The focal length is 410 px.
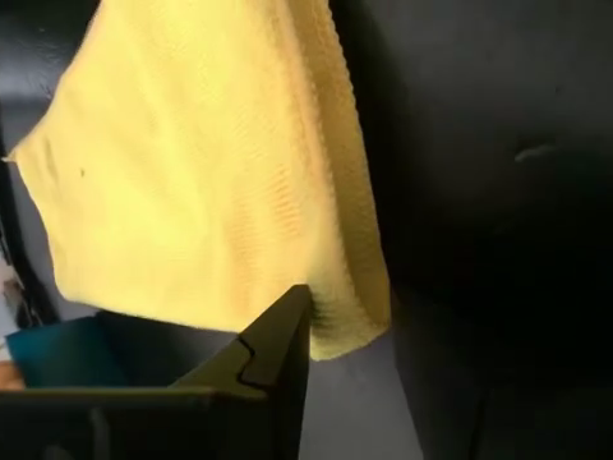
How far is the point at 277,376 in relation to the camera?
0.061m

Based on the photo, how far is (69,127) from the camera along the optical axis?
23.2cm

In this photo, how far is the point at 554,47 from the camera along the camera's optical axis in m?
0.067

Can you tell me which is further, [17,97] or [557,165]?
[17,97]

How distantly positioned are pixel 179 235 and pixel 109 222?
8.2cm

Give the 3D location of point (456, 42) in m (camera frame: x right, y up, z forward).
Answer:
(0.028, 0.035, 0.078)

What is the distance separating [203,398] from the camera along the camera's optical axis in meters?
0.035

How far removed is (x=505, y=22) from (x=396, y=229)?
0.159ft

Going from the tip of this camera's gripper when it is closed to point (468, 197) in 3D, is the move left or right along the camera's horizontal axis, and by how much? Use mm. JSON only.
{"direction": "right", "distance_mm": 21}

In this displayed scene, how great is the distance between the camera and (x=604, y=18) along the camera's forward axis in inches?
2.42

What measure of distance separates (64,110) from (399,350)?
0.737 ft

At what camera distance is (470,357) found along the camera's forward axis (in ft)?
0.219

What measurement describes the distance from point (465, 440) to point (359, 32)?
0.085m

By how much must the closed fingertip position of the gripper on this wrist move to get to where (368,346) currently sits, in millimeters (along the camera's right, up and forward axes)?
(6, -14, 11)

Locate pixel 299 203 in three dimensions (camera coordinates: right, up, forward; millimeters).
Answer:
(-2, 7, 108)

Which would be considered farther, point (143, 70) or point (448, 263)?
point (143, 70)

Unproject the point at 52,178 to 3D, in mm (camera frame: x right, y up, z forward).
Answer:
(-171, 35, 280)

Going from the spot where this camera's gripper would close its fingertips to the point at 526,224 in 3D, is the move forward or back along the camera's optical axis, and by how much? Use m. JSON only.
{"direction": "back", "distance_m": 0.032}

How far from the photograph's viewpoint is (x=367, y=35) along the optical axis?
9.2 cm

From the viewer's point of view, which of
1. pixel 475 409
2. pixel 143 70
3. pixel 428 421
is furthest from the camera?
pixel 143 70

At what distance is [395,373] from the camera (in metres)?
0.114

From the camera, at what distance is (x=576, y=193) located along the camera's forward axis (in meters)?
0.070

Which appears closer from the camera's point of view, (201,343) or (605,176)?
(605,176)

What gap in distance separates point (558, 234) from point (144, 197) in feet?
0.543

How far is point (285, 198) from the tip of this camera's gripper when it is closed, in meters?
0.034

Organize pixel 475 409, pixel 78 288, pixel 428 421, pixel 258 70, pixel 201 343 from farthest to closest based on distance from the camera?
1. pixel 78 288
2. pixel 201 343
3. pixel 258 70
4. pixel 428 421
5. pixel 475 409
